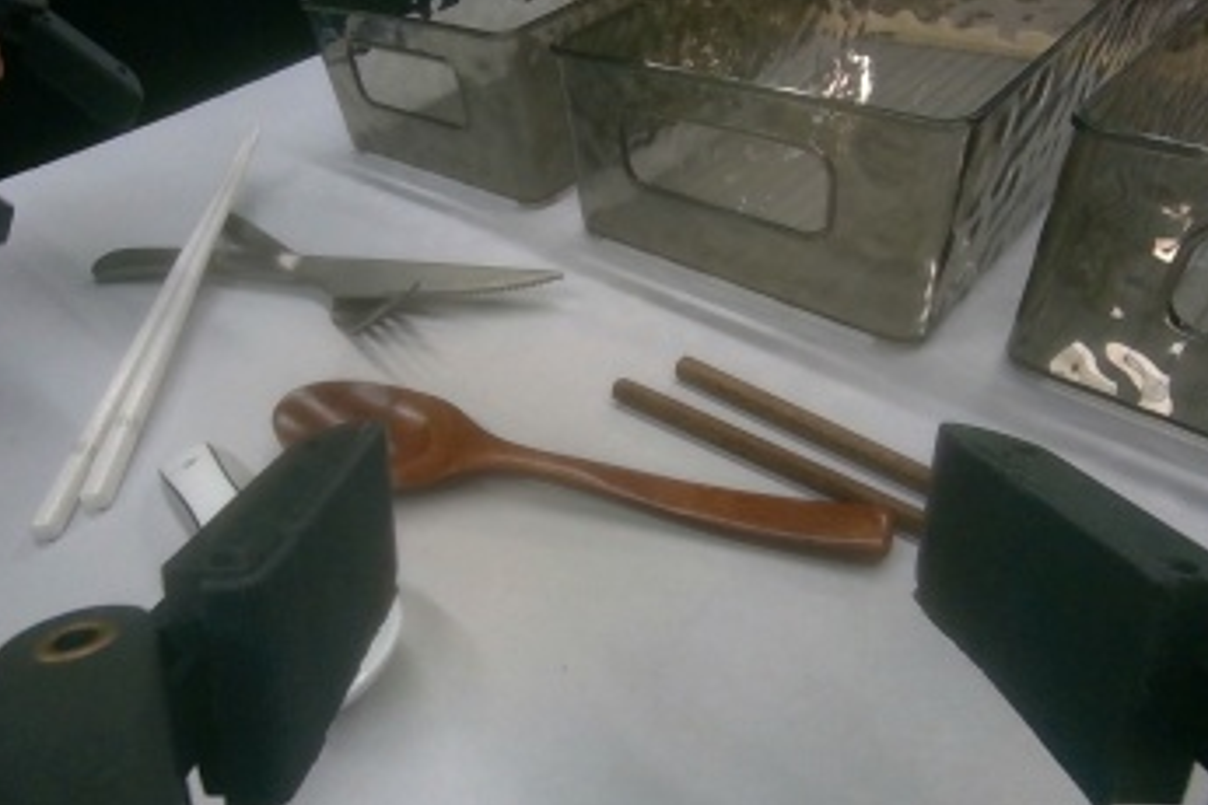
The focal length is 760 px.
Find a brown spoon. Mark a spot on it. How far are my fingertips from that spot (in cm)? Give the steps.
Where the fingertips would meet: at (647, 457), depth ≈ 11.2 cm
Brown spoon: at (442, 446), depth ≈ 22.5 cm
Forward = object depth - fingertip depth = 22.5 - 11.2 = 11.3 cm
Right of the fingertips ≈ -5.1 cm
Down from the fingertips ≈ 0.3 cm
Straight-line distance = √(forward² + right² + down²) = √(11.3² + (-5.1)² + 0.3²) = 12.4 cm
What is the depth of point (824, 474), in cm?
21.1
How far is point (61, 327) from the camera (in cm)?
32.6
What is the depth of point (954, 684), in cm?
16.8
